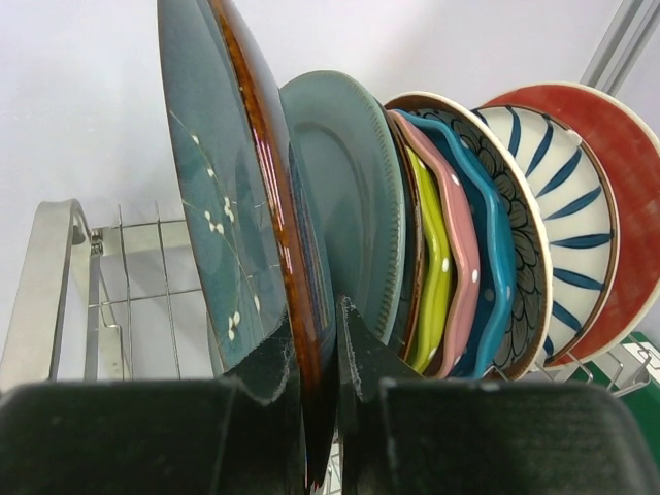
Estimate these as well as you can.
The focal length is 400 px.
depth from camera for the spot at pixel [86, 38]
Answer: 25.9 cm
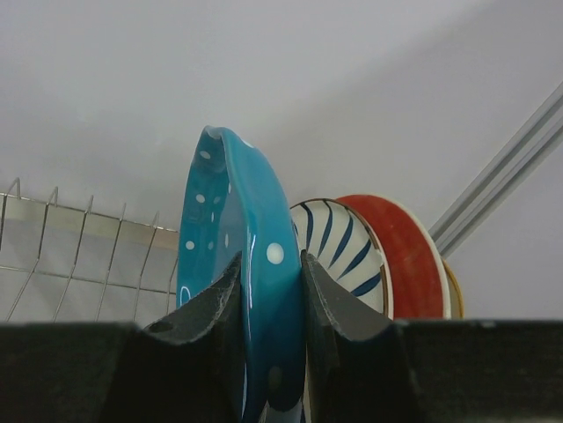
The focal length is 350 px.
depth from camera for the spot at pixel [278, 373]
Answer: 10.0 cm
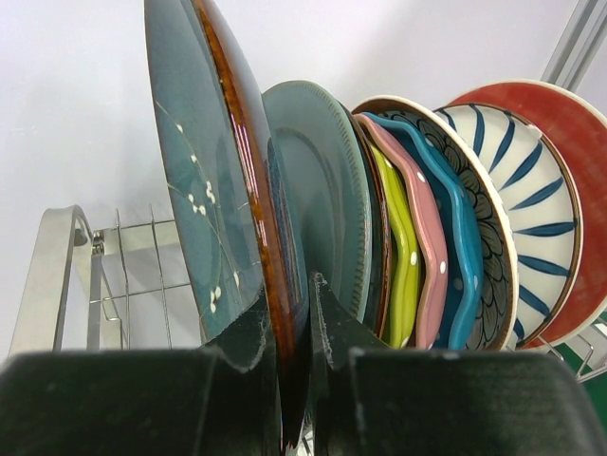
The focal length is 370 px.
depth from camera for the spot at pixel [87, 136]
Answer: 29.5 cm
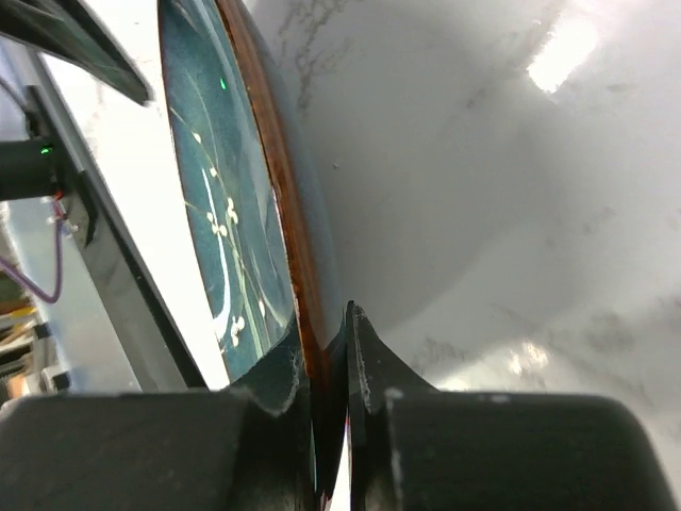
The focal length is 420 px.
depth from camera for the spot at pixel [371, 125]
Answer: 16.1 cm
